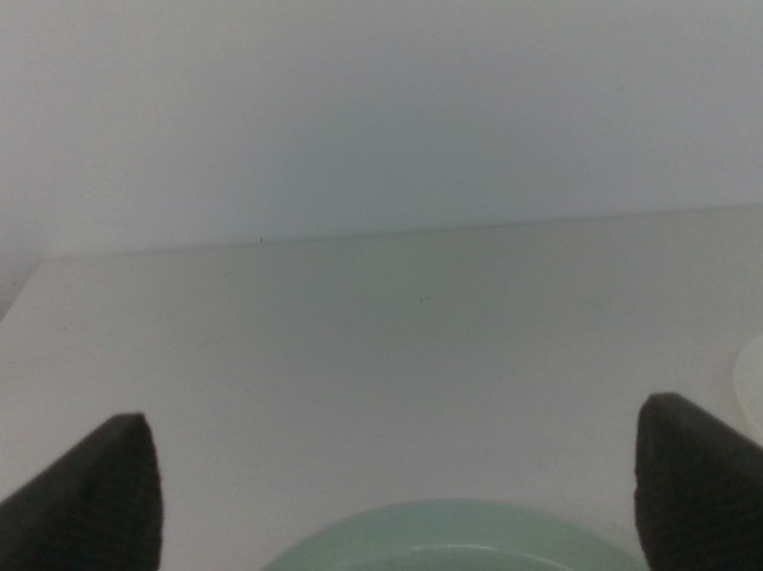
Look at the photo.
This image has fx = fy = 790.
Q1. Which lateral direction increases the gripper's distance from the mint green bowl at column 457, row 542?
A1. left

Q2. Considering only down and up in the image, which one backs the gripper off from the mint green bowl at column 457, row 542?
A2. up

